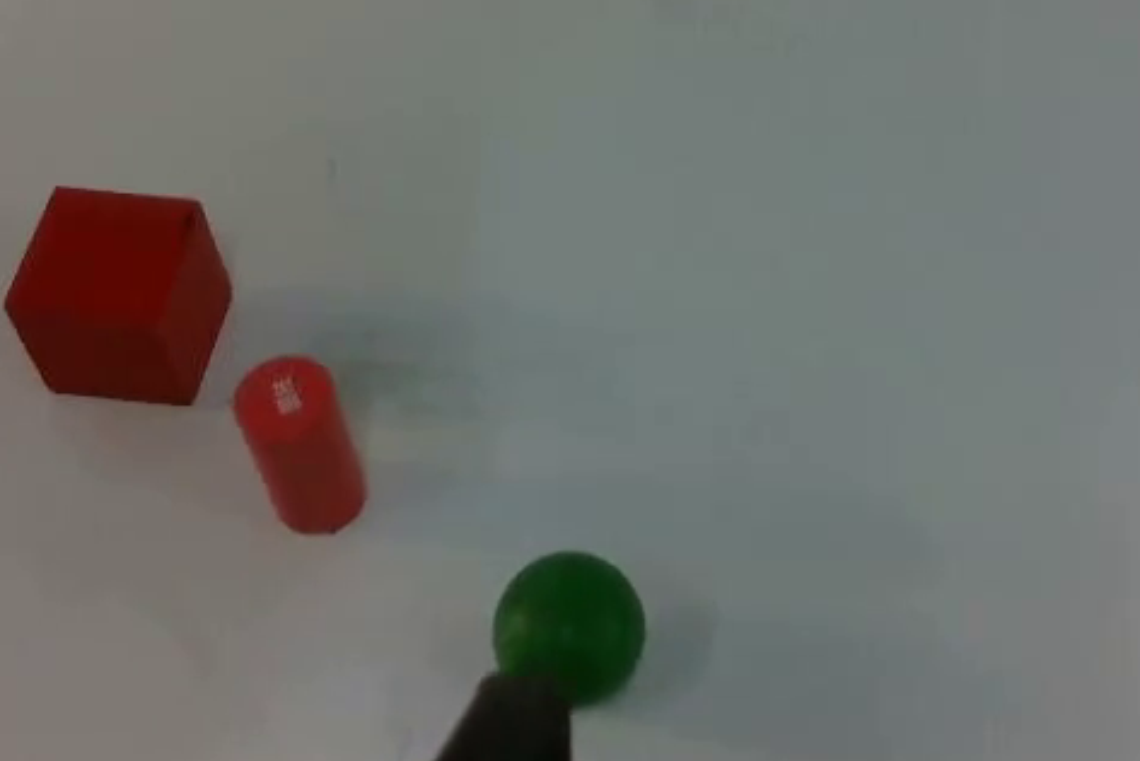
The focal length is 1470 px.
If the green ball @ (568,629) were nudged slightly to the right in the image, would the gap between it and the red cube @ (121,291) in the photo shrink? Answer: no
Which of the green ball @ (568,629) or the red cube @ (121,291) could be slid left, as the camera sees it, without getting any closer to the other? Answer: the red cube
A scanner reads this picture one horizontal line at a time, beginning with the bottom line. Which of the green ball @ (568,629) or the cylinder @ (288,414) does it reach first? Answer: the green ball
